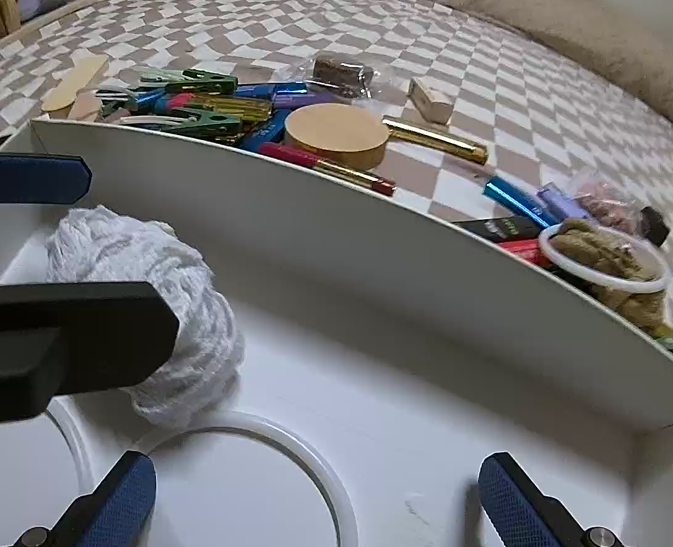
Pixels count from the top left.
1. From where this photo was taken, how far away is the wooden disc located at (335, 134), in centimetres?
It's roughly 23.3 cm from the lens.
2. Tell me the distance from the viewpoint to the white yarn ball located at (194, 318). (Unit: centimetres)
It's 9.0 cm away.
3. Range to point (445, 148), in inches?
10.2 in, roughly.
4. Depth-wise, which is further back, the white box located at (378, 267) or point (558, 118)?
I think point (558, 118).
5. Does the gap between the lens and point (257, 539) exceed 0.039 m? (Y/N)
Y
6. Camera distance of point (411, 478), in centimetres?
The camera is 10.6 cm from point (411, 478).
